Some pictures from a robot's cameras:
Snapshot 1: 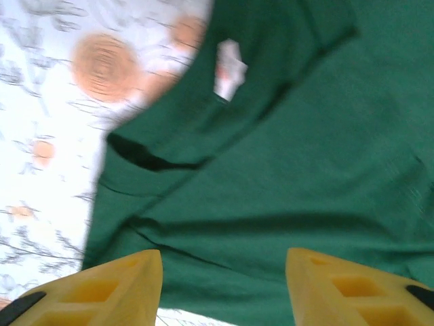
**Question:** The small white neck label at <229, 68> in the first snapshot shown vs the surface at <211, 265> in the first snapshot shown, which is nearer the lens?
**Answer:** The small white neck label at <229, 68> in the first snapshot shown

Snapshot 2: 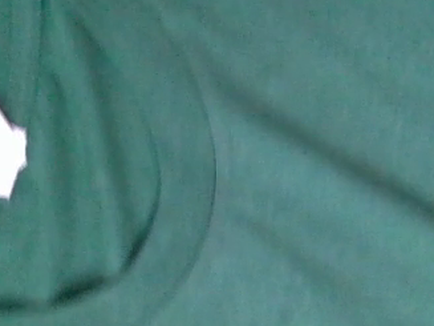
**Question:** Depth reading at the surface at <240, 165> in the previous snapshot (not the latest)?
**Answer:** Roughly 18.6 cm

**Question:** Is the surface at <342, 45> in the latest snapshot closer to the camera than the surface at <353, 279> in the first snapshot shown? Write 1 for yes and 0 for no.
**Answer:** 0

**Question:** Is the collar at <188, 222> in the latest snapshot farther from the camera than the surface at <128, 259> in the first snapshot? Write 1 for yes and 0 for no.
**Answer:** 1

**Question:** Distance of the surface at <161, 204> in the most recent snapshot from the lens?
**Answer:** Roughly 22.0 cm

